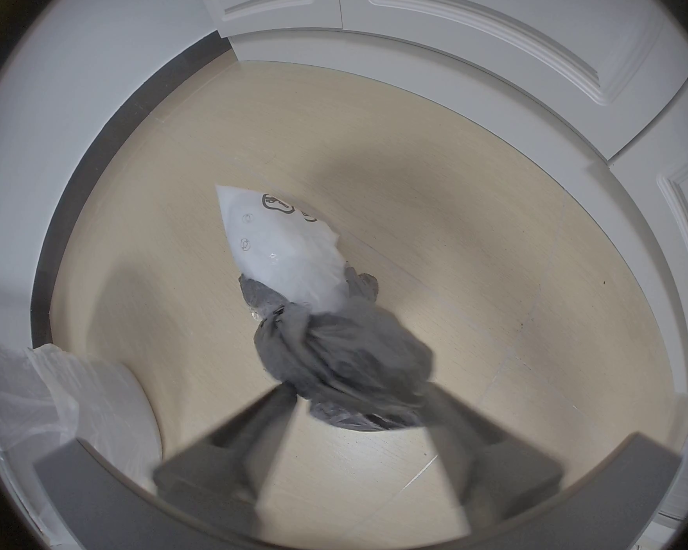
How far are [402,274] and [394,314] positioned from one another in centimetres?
3.8

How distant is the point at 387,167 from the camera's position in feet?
0.708

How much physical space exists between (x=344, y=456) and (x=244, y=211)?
22.9cm

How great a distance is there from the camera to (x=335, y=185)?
21.7cm

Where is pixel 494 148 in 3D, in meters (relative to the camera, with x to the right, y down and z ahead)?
(0.207, -0.178, 0.210)

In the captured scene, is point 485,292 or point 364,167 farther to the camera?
point 364,167

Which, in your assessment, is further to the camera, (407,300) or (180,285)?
(180,285)

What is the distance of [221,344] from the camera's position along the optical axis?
19.0 cm

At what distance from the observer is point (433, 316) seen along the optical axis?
0.174 m

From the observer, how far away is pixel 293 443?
0.522ft

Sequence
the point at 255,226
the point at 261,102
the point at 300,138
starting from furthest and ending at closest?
the point at 261,102
the point at 300,138
the point at 255,226

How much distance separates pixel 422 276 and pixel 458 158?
166 millimetres

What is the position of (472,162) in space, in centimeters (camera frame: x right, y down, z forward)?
(16.0, -14.4, 20.8)

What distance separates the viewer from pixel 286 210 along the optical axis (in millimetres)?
146

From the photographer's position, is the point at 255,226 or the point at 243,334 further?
the point at 243,334

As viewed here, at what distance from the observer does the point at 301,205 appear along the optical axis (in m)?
0.215

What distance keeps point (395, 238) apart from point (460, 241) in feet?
0.227

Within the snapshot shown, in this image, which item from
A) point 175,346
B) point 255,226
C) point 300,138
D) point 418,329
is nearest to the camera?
point 255,226

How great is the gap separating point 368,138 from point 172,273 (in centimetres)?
30.6

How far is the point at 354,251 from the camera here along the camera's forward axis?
19.7 centimetres

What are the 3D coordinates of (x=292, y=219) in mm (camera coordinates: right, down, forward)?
(-38, -41, 144)

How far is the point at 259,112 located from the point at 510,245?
411 mm

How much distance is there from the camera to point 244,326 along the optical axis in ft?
0.627
